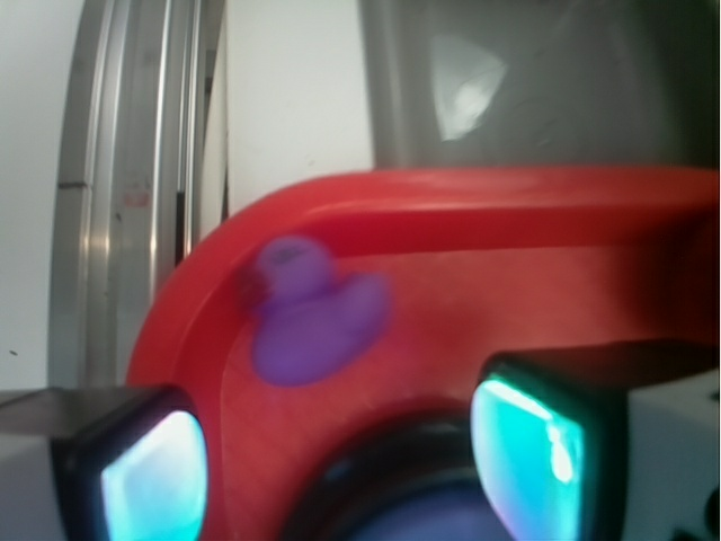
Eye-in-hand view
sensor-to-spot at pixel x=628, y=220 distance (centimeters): 9.9
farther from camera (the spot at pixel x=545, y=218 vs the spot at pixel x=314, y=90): spot at pixel x=314, y=90
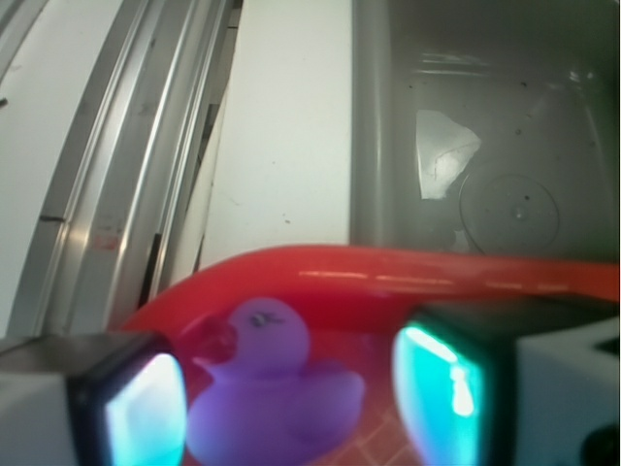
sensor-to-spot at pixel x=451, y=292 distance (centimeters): 7.4
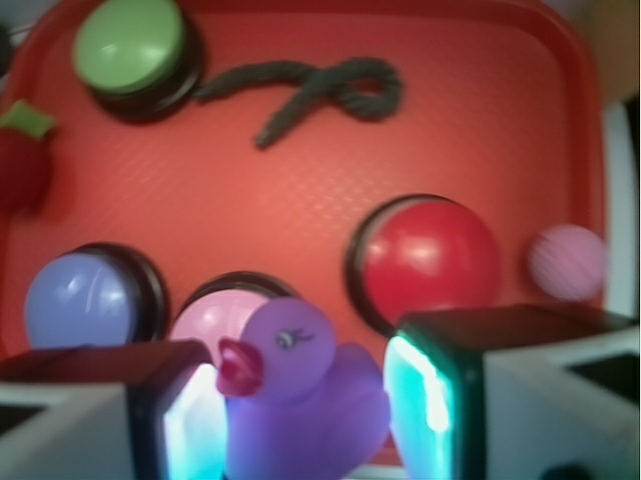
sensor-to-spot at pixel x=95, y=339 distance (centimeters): 19.0
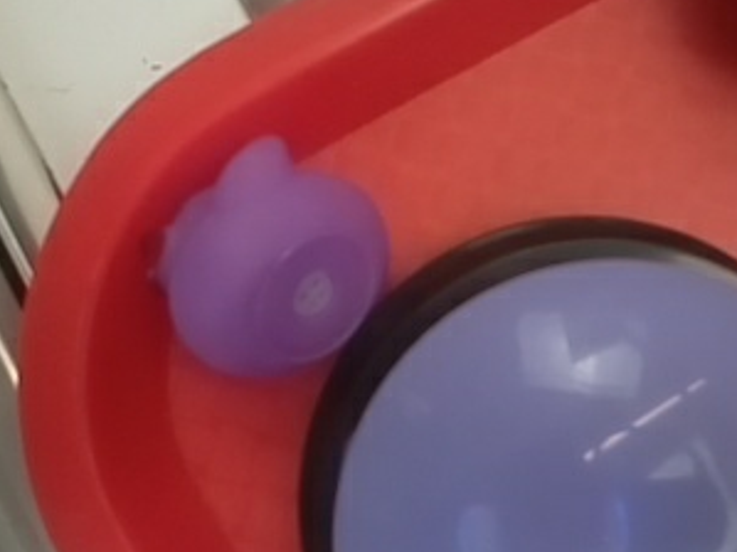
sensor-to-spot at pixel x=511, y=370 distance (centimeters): 10.7
